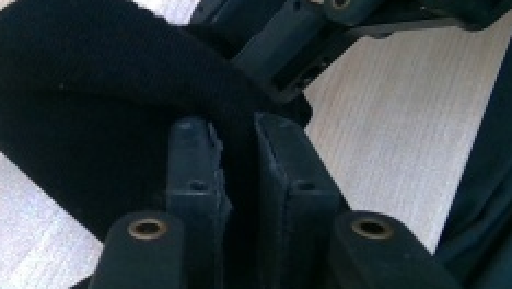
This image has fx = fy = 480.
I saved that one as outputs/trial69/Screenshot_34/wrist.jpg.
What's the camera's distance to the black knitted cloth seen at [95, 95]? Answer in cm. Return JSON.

{"value_cm": 8.7}

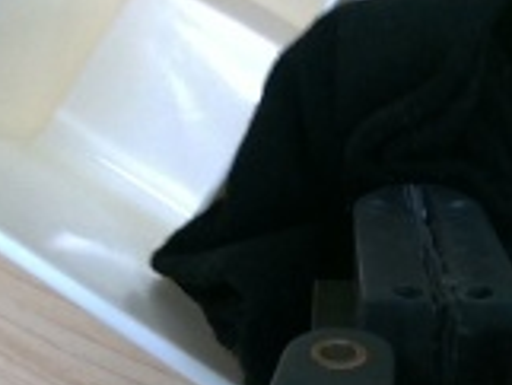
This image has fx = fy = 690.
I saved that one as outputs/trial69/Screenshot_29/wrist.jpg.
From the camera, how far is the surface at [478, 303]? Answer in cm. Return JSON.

{"value_cm": 7.3}

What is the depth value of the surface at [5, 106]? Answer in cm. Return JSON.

{"value_cm": 16.0}

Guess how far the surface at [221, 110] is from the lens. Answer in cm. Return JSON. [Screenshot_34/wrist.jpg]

{"value_cm": 9.2}

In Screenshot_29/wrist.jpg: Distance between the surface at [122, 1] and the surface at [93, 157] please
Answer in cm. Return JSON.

{"value_cm": 4.0}

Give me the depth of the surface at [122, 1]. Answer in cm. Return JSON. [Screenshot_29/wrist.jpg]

{"value_cm": 17.9}

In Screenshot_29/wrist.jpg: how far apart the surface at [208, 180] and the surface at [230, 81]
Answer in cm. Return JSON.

{"value_cm": 2.5}

